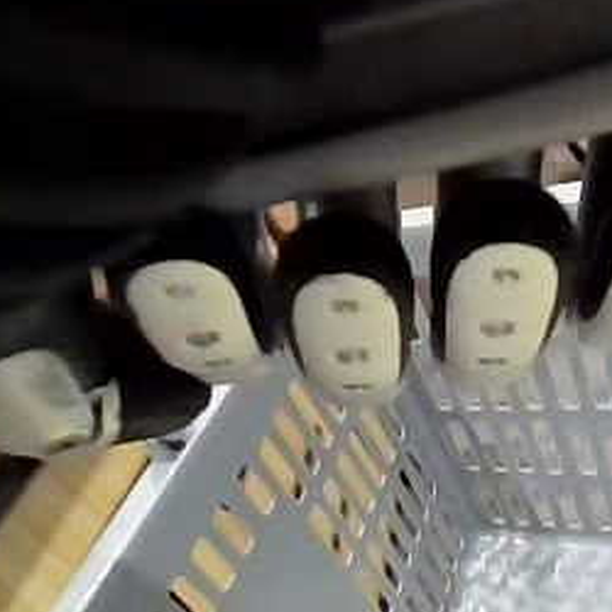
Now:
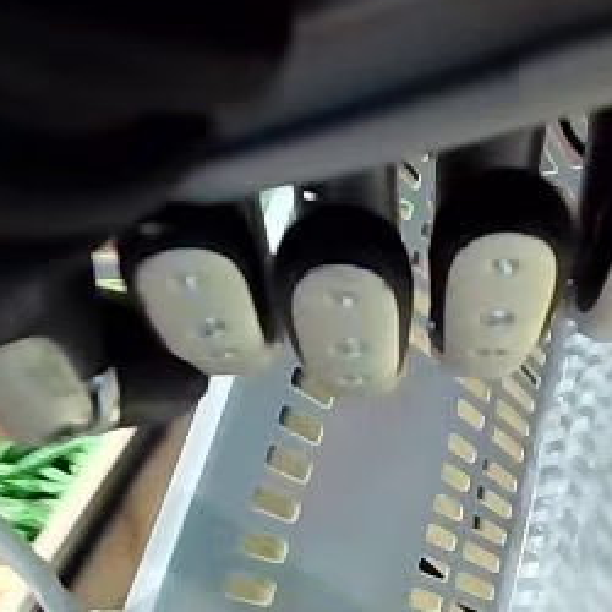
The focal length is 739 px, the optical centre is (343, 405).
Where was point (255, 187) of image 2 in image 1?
on the gripper
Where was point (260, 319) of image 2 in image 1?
on the gripper
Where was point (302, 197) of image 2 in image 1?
on the gripper
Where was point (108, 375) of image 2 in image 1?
on the gripper
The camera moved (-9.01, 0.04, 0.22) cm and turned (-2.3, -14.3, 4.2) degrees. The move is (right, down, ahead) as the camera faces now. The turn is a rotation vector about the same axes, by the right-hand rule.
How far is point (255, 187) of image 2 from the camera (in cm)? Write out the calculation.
Match in image 1: it moves with the camera, so can't triangulate
Estimated depth ≈ 7.3 cm
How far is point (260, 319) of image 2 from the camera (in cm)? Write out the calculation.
Match in image 1: it moves with the camera, so can't triangulate
Estimated depth ≈ 9.1 cm
